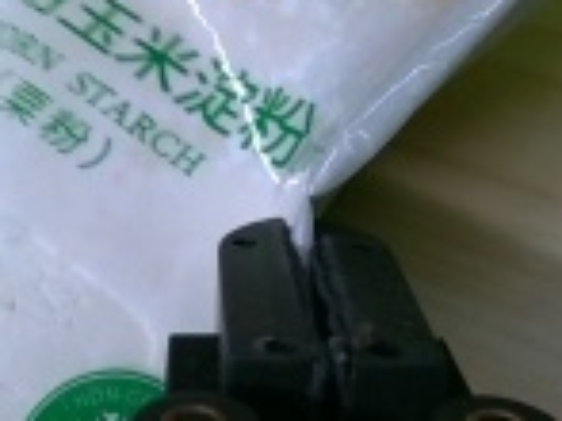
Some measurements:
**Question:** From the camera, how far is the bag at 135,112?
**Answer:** Approximately 0.119 metres.

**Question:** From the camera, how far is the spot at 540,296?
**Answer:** Approximately 0.129 metres.

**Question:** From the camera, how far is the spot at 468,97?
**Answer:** Approximately 0.143 metres.

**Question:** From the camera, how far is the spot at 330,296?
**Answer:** Approximately 0.088 metres.

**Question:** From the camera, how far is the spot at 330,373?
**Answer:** Approximately 0.078 metres.

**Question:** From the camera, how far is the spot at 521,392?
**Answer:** Approximately 0.126 metres.

